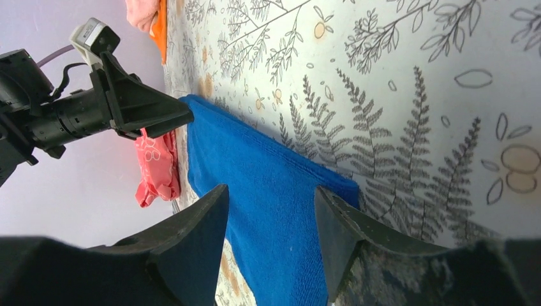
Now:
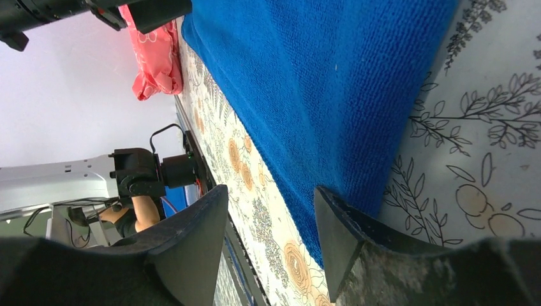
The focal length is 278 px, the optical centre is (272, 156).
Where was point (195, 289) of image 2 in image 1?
on the gripper
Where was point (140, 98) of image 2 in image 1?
[142, 205]
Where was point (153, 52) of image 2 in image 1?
[156, 168]
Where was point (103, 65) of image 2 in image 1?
[110, 176]
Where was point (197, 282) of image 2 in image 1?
on the gripper
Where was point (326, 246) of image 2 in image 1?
on the gripper
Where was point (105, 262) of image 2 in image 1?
on the gripper
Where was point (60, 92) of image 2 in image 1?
[69, 201]
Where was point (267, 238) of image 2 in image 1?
out of view
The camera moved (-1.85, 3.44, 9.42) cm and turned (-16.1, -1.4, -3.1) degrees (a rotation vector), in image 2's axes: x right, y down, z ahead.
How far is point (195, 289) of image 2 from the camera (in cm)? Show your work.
Match in image 1: it moves with the camera, so can't triangulate
Depth ≈ 8.6 cm
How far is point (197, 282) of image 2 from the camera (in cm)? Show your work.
Match in image 1: it moves with the camera, so can't triangulate
Depth ≈ 8.8 cm
